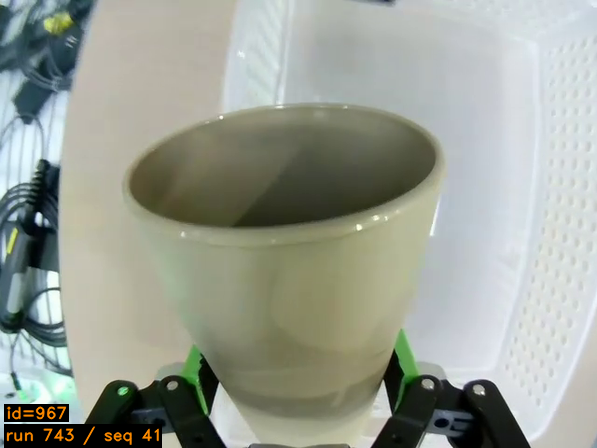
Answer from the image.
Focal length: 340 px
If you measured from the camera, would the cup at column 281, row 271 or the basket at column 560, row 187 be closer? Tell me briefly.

Going with the cup.

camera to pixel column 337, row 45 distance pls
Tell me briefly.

Roughly 20.2 centimeters.

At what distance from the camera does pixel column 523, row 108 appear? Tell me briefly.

It's about 20.3 centimeters away.

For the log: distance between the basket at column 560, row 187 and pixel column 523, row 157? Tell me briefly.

Best guess: 3.9 centimeters.

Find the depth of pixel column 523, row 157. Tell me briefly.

It's roughly 20.8 centimeters from the lens.

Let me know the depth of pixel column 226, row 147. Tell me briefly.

I'd say 11.0 centimeters.

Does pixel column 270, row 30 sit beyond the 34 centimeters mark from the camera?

No.

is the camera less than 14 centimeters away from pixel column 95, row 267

No.

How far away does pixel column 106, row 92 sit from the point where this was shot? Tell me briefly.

About 20.9 centimeters.

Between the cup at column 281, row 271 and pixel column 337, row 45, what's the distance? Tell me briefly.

Best guess: 19.8 centimeters.

